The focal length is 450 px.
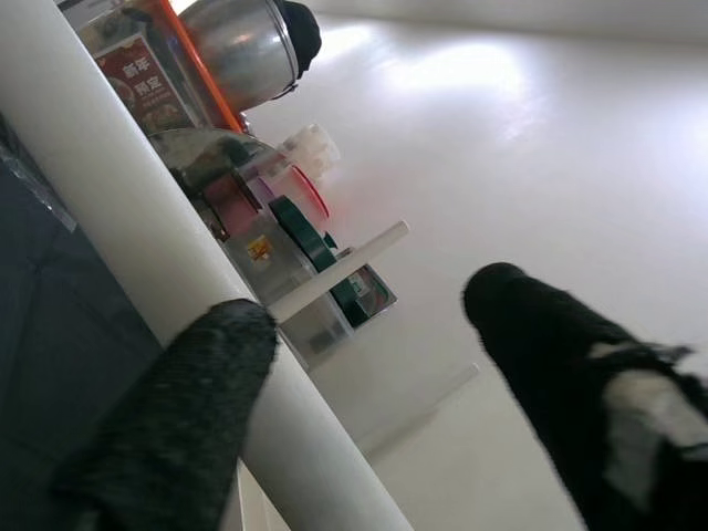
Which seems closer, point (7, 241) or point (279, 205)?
point (7, 241)

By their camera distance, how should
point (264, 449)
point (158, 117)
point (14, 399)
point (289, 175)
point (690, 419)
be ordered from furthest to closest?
point (289, 175)
point (158, 117)
point (14, 399)
point (264, 449)
point (690, 419)

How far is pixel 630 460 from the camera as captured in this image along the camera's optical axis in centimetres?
6.6

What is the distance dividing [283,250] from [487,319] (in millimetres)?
897

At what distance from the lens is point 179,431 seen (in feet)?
0.22

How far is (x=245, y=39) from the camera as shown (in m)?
1.01

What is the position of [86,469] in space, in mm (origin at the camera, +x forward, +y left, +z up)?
(57, 35, -26)

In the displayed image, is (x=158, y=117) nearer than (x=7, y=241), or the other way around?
(x=7, y=241)

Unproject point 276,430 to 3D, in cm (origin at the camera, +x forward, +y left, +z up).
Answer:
(12.6, 2.3, -4.6)

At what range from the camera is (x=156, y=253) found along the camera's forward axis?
0.12 metres

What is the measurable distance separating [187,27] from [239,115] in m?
0.21

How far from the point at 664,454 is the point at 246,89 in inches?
44.68

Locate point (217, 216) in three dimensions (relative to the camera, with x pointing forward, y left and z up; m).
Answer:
(1.139, 0.359, 0.124)

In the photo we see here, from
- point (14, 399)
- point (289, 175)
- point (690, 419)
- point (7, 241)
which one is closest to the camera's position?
point (690, 419)

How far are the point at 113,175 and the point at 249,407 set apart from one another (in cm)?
8.3

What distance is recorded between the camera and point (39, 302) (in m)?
0.33

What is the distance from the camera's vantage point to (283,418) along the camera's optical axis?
12.7cm

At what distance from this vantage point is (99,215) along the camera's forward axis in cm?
12.3

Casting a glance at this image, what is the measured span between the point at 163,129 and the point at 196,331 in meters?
1.06

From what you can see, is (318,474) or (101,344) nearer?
(318,474)

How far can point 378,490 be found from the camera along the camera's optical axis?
0.14m

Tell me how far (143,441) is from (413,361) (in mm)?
943

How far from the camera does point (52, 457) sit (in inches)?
9.79
